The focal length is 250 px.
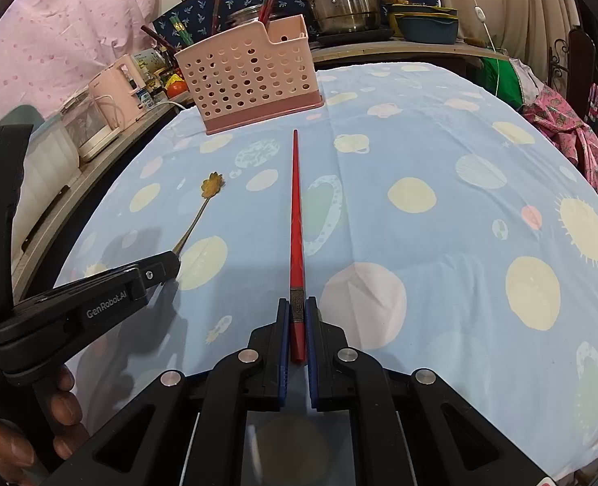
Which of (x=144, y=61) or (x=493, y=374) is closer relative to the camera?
(x=493, y=374)

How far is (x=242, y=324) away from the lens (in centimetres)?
13.1

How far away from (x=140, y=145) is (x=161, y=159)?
0.271 metres

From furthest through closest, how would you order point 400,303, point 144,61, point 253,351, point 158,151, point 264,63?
point 144,61 → point 158,151 → point 264,63 → point 400,303 → point 253,351

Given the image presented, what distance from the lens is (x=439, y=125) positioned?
0.683ft

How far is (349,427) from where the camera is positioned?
84mm

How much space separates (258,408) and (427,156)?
208 millimetres

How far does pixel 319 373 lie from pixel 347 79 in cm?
46.4

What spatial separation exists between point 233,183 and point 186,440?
0.212m

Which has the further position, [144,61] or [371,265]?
[144,61]

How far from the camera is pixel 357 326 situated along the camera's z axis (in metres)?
0.115

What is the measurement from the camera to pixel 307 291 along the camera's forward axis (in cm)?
13.6

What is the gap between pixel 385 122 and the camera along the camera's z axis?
232 mm

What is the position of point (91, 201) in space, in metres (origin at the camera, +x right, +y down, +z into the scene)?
(-0.425, -0.087, 0.380)

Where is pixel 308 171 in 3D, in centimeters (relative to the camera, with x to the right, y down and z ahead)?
(0.8, -6.0, 20.6)

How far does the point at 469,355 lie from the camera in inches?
3.48

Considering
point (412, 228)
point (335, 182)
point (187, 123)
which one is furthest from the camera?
point (187, 123)

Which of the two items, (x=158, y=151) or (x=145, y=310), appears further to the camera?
(x=158, y=151)

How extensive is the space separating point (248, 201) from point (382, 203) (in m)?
0.106

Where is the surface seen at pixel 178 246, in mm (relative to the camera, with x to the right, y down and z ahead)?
(-99, 3, 191)

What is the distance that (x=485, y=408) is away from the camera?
0.069 m

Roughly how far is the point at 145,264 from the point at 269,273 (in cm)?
8.0

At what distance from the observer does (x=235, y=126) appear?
0.328m
